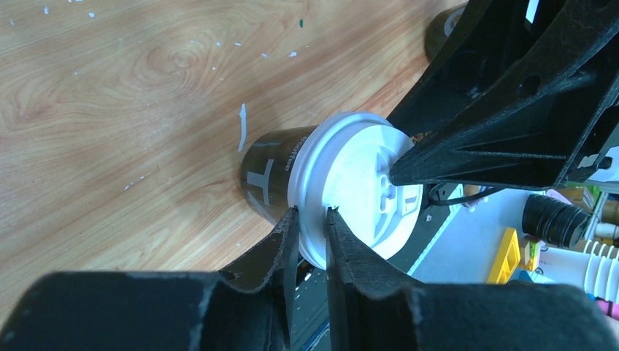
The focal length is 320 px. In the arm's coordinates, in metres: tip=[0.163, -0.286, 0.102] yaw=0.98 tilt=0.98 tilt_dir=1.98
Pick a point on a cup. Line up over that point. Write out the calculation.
Cup: at (271, 176)
Spot straight below the gripper: (312, 215)
Offset right in the image: about 0.008 m, ignoring height (the point only appears left of the landing spot because of the viewpoint)
Offset up in the image: about 0.014 m
Image right, in the arm's axes = (cos(yaw), sin(yaw)) = (cos(0.98), sin(0.98)) = (0.557, 0.830)
Image up, in the arm's axes = (-sin(yaw), cos(yaw)) = (-0.830, 0.557)
Move = offset right * image right + offset up * image up = 0.008 * (0.557, 0.830) + 0.014 * (-0.830, 0.557) = (-0.007, 0.014) m
New position = tip + move = (0.163, -0.286) + (-0.007, 0.014) = (0.156, -0.272) m
Distance to move = sqrt((-0.007)^2 + 0.014^2) = 0.016 m
Lined up already (within 0.02 m)? 0.016 < 0.02, so yes
